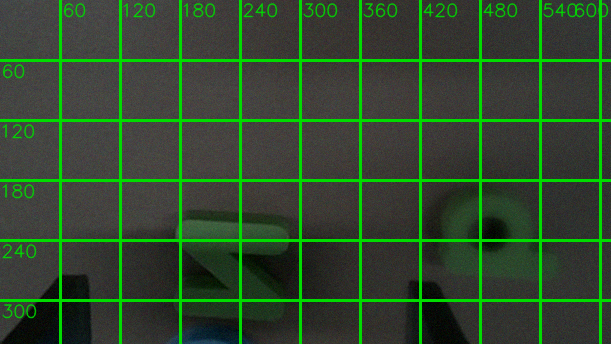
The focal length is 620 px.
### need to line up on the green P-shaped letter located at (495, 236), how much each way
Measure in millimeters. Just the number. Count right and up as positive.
71, 17

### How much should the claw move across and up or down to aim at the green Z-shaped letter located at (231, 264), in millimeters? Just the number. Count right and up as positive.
-5, 10

